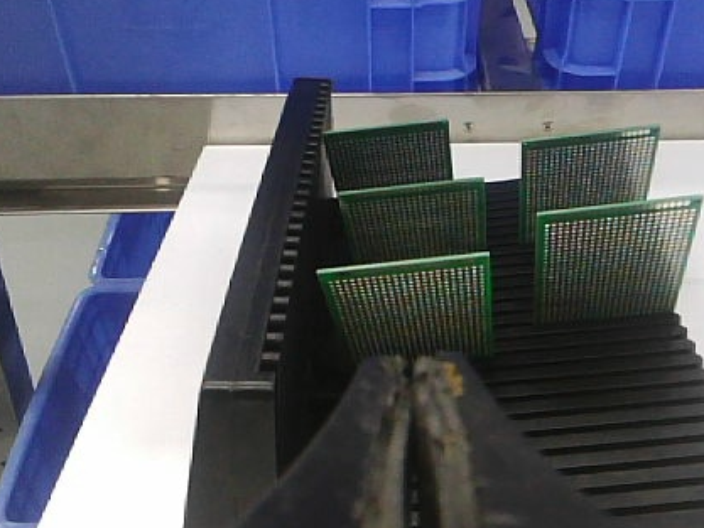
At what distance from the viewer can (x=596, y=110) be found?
57.1cm

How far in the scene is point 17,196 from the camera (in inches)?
25.11

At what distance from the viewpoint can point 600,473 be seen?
0.288m

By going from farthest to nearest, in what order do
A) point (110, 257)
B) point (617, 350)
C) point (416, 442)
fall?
point (110, 257)
point (617, 350)
point (416, 442)

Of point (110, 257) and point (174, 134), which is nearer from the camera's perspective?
point (174, 134)

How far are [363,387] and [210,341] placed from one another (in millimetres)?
303

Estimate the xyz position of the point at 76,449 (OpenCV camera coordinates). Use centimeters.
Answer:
(-11.1, 7.5, 35.1)

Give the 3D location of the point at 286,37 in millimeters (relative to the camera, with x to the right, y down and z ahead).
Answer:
(-44, -152, 553)

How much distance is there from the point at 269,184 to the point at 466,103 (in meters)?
0.276

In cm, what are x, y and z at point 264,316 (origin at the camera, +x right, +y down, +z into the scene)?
(-2.6, 1.5, 25.0)

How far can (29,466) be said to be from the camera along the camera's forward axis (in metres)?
0.853

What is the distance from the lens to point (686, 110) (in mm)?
569

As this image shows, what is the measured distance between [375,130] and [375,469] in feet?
1.015

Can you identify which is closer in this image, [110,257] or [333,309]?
[333,309]

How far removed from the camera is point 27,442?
33.58 inches

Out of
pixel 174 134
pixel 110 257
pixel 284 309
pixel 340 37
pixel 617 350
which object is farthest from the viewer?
pixel 110 257

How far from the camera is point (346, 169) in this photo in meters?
0.398

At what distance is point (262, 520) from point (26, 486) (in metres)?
0.845

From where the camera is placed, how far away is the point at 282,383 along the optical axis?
236 millimetres

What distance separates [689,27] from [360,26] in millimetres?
223

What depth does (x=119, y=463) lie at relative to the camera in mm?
343

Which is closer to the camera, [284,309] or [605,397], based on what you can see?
[284,309]

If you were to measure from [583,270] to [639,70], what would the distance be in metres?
0.292
